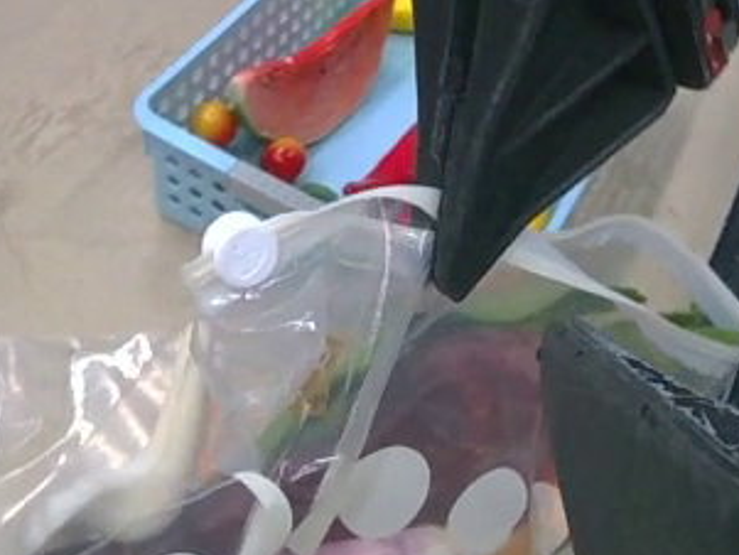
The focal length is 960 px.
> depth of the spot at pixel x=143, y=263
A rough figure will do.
51 centimeters
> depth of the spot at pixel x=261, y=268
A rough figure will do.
22 centimeters
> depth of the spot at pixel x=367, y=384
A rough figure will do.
24 centimeters
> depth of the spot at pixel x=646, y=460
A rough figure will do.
11 centimeters
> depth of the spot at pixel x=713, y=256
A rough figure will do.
57 centimeters
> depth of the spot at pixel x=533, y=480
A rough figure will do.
29 centimeters
